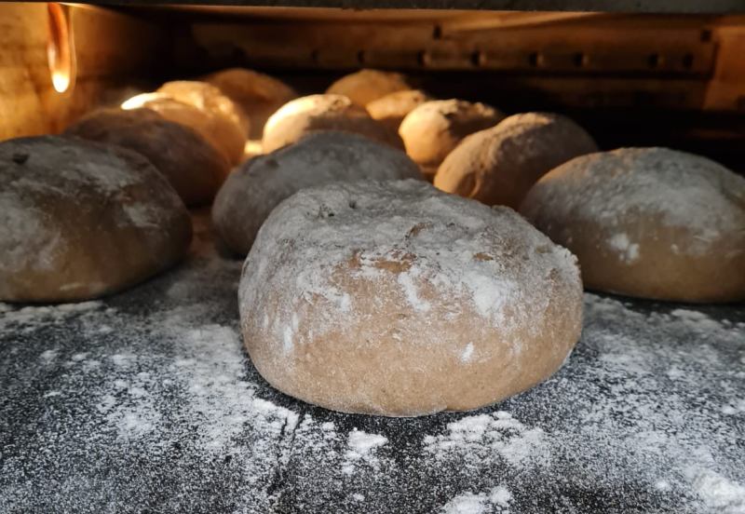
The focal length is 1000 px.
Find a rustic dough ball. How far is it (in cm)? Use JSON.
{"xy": [404, 301], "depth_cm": 60.5}
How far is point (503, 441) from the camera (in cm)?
59.1
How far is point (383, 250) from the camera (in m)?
0.620
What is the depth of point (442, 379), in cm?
60.2
